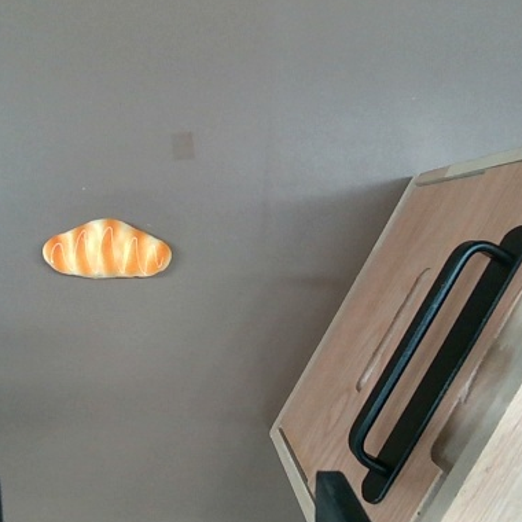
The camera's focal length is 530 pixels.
> Looking at the wrist camera feed, what's the up/down separation between the small golden-orange striped toy croissant and the gripper's pointing line?
(A) 2.4 cm down
(B) 2.4 cm up
B
> hmm, the black metal bar handle... left of my hand or right?
(A) right
(B) left
A
> Along the line the hand is pointing, how far ahead of the fingertips does the small golden-orange striped toy croissant lie?
(A) 82.2 cm
(B) 40.1 cm
B
> Does aligning the hand with the small golden-orange striped toy croissant involve moving right?
(A) No
(B) Yes
A
> Tell me how much farther the gripper must advance to line up with the black metal bar handle.
(A) 139.6 cm
(B) 34.6 cm
(C) 17.3 cm
(D) 69.5 cm
C
